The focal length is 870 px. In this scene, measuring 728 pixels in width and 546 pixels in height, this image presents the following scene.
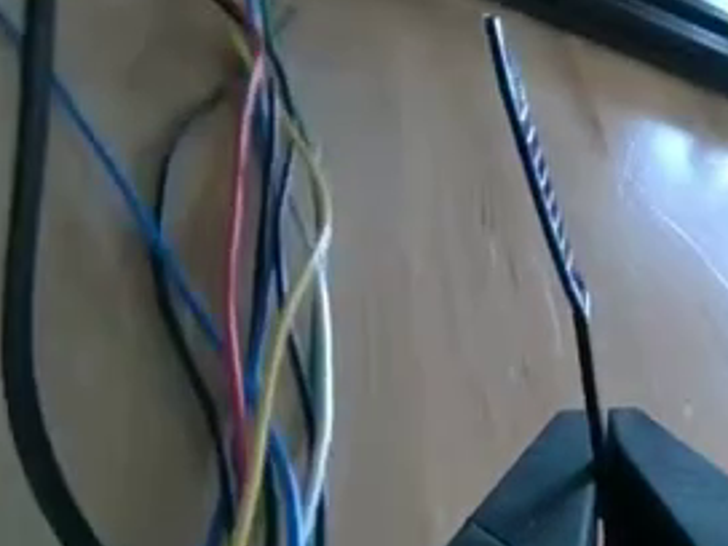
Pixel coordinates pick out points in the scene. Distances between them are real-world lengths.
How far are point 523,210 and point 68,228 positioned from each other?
134mm

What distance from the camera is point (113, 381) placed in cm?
17.2

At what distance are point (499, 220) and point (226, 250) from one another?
0.089 meters

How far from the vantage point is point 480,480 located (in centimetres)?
18.2

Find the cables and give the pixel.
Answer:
[279,335]

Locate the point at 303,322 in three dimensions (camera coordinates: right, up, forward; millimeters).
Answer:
(-13, -11, 200)

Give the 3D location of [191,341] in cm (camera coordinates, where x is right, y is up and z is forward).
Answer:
(-3.4, -1.4, 18.6)

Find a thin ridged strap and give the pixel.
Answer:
[541,172]

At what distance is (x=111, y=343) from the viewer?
7.05 inches

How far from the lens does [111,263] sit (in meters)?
0.195

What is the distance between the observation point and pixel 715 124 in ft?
1.286

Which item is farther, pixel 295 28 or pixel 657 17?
pixel 657 17

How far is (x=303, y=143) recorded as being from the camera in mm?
252

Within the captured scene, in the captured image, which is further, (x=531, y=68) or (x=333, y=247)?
(x=531, y=68)

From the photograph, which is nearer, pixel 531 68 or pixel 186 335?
pixel 186 335

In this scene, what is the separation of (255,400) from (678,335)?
137 mm

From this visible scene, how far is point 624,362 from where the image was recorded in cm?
23.0

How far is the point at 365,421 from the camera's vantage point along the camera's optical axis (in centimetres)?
18.4
